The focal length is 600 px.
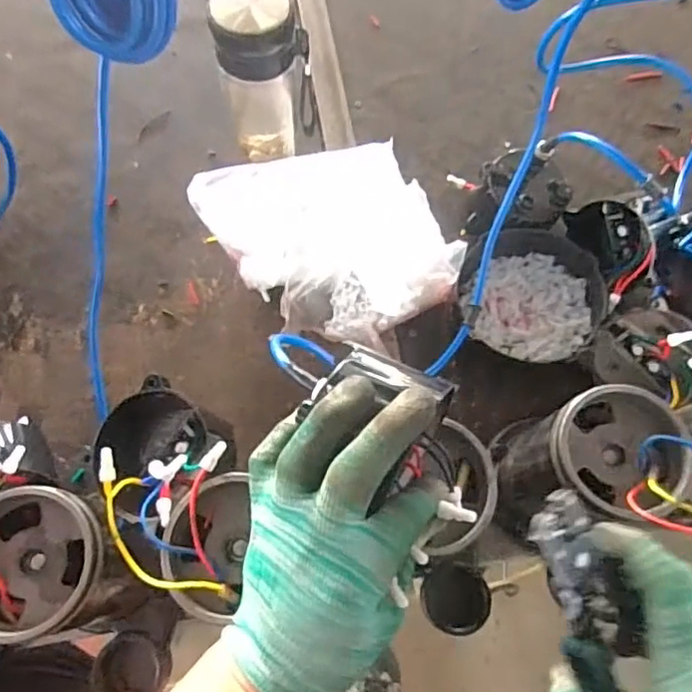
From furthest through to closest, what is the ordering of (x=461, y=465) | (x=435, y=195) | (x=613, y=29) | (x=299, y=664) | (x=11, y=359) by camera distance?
(x=613, y=29), (x=435, y=195), (x=11, y=359), (x=461, y=465), (x=299, y=664)

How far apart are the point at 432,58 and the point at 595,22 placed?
0.216 m

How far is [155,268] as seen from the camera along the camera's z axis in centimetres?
62.8

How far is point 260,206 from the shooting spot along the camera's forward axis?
1.962ft

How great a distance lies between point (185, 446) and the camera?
45.6cm

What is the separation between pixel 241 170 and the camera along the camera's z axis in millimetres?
600

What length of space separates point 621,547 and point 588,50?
2.247 feet

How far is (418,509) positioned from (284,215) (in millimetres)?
376

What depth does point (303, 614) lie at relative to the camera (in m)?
0.286

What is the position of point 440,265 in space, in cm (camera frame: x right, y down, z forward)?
(9.3, -8.0, 59.3)

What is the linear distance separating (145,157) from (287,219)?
0.203 meters

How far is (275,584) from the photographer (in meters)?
0.301

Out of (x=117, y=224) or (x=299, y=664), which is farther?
(x=117, y=224)

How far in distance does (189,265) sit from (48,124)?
0.853ft

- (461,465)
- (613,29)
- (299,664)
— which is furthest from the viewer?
(613,29)

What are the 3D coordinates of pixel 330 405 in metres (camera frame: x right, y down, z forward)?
(-0.008, 0.029, 0.295)

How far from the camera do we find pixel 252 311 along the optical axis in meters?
0.621

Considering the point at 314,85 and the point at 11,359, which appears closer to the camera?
the point at 11,359

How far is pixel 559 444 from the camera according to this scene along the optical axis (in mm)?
396

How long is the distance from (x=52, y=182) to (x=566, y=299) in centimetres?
58.3

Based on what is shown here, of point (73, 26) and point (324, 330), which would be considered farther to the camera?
point (324, 330)

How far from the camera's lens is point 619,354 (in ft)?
1.910

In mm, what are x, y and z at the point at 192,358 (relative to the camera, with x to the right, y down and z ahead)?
(-155, 13, 607)
